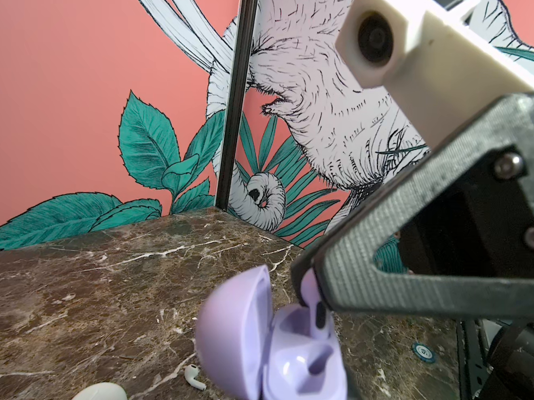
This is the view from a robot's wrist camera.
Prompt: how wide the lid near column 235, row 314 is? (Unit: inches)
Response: Approximately 0.7 in.

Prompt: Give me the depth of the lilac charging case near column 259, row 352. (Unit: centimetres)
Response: It's 6.9 cm away.

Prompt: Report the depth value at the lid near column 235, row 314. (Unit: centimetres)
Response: Estimated at 6.7 cm.

